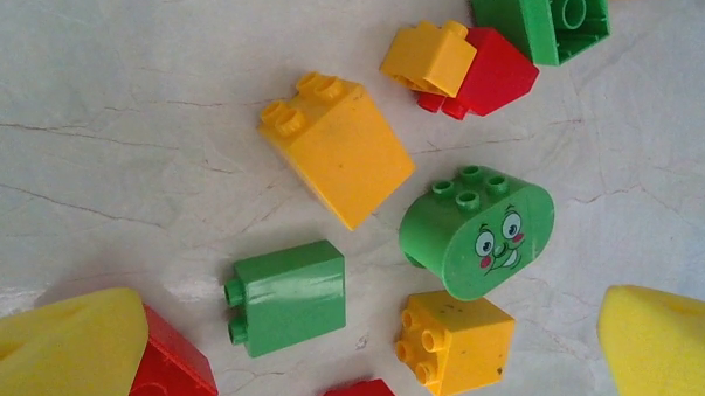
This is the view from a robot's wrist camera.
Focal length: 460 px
Which way, rightward or leftward in the camera's view, must the four-stud brick at pixel [456, 341] be slid to knock into the two-stud brick at pixel [287, 294]? Format: JSON
Answer: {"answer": "leftward"}
True or false: from the camera, it is false that the two-stud brick at pixel [287, 294] is right of the rounded brick at pixel [474, 230]? Format: JSON
Answer: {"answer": "true"}
Suppose the sloped brick at pixel [339, 148] is rotated so it points at the four-stud brick at pixel [456, 341]. Does it then point left or right in the camera's view? Format: JSON
Answer: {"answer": "right"}
